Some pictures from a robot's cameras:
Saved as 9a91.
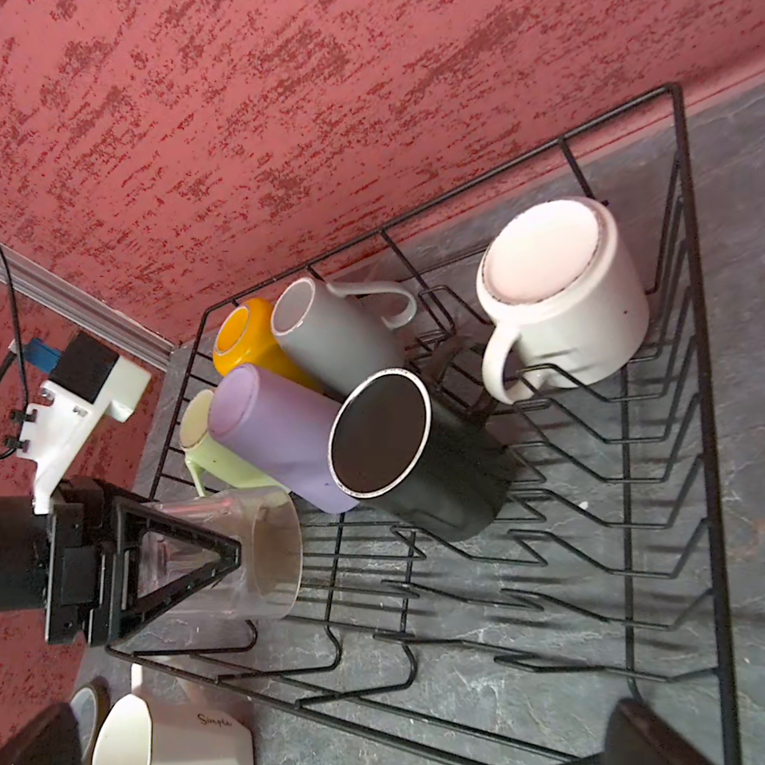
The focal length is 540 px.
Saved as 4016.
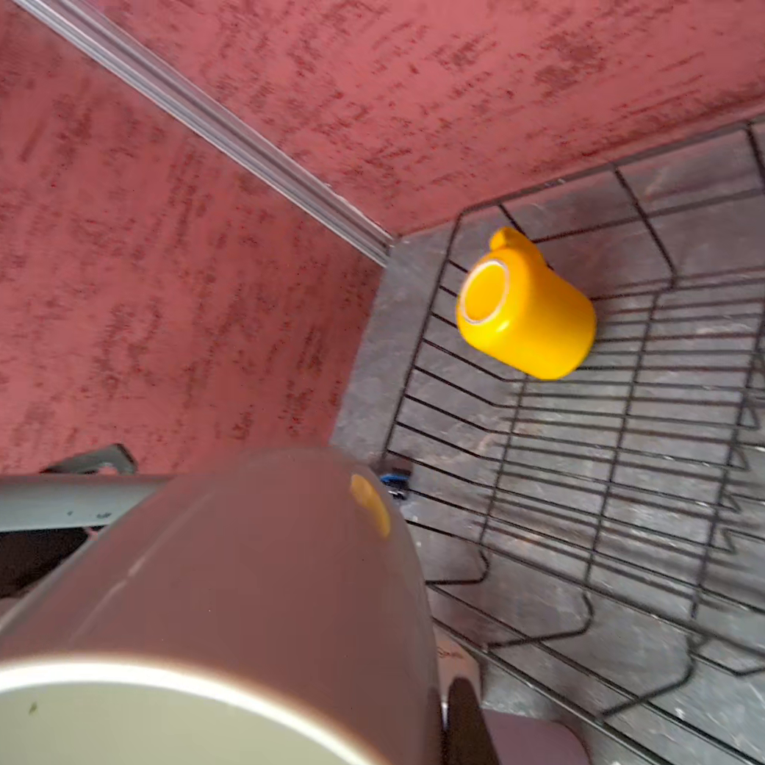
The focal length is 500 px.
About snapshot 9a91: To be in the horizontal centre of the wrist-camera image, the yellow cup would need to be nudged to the right.
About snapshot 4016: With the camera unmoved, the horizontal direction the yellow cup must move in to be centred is left.
